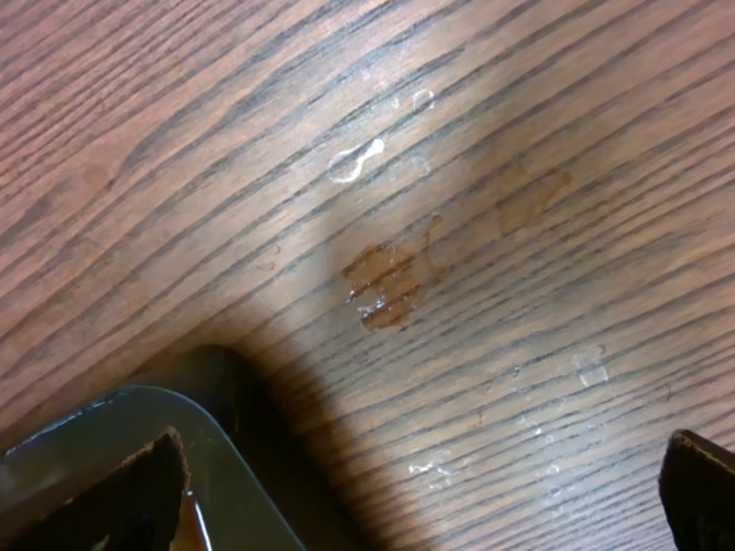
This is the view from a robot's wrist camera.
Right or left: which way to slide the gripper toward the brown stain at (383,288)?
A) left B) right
A) left
